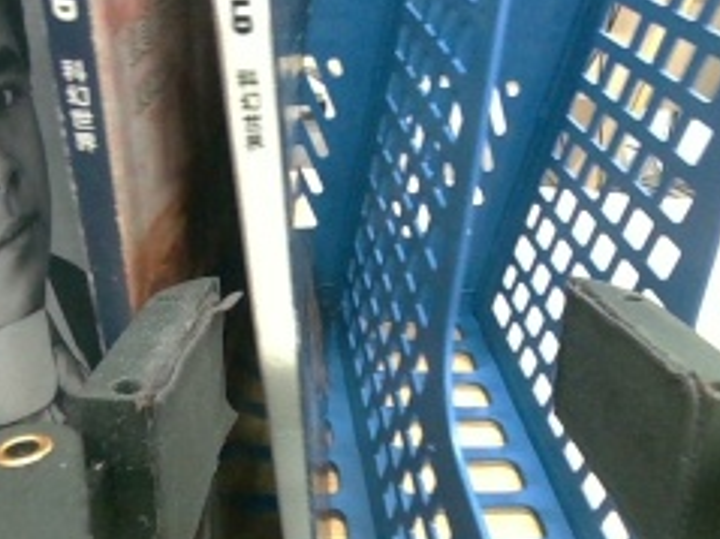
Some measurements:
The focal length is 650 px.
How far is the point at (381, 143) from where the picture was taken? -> ~27.7 centimetres
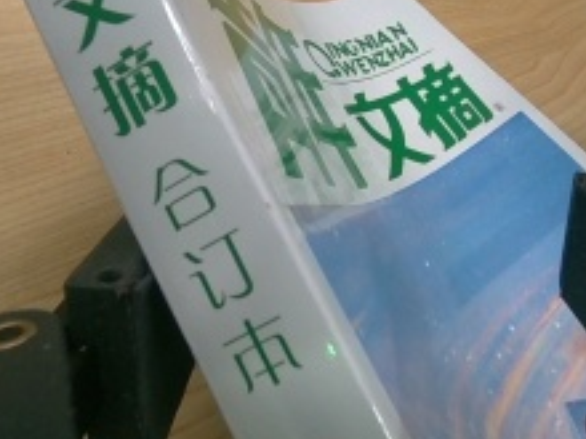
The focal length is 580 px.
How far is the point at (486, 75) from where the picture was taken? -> ~20.6 centimetres
